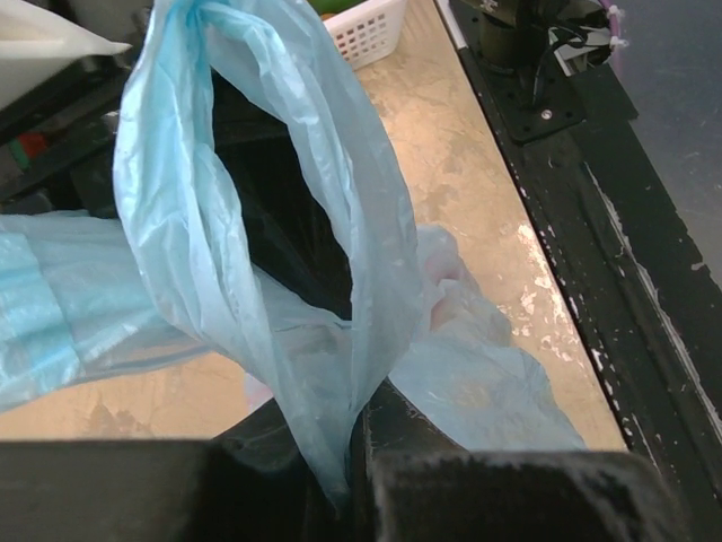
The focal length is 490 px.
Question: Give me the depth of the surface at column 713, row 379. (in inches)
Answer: 13.9 in

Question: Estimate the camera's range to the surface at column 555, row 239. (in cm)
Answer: 41.7 cm

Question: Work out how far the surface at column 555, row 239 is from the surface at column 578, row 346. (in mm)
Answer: 93 mm

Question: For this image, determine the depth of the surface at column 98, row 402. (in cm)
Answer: 46.3 cm

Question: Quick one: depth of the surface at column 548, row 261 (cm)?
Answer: 41.7 cm

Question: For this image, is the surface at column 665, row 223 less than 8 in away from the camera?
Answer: no

